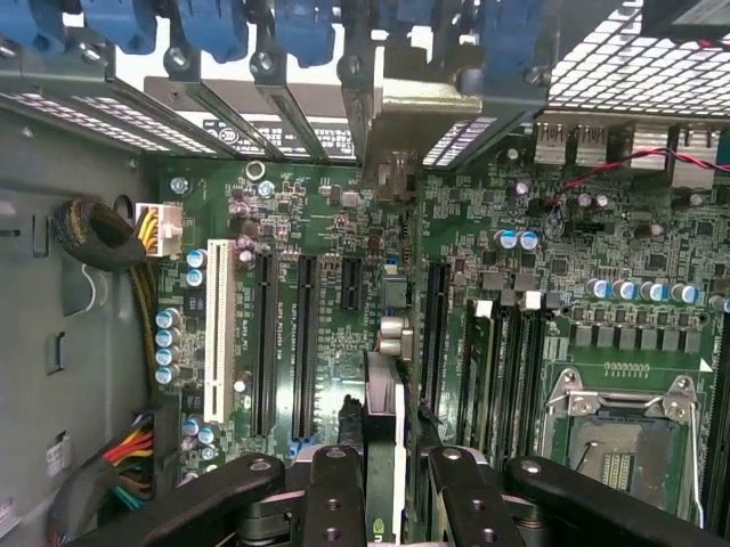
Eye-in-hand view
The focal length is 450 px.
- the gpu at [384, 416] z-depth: 0.130 meters.
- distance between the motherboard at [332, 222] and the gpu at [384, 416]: 0.109 meters.
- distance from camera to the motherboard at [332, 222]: 0.214 meters.
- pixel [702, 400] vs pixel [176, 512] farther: Pixel [702, 400].
